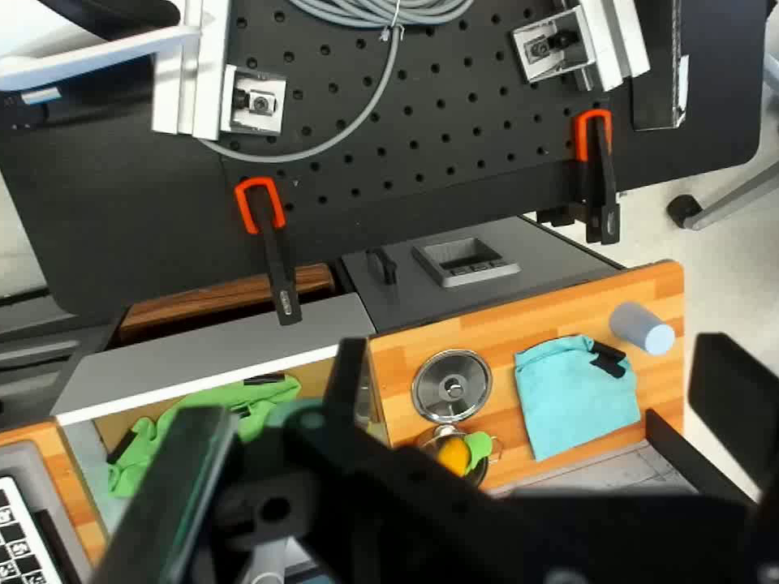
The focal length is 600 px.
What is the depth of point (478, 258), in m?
0.941
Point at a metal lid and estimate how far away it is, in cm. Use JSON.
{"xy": [452, 380], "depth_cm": 70.6}
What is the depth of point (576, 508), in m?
0.093
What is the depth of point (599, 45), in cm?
46.0
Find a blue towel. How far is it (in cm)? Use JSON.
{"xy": [578, 402], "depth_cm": 76.0}
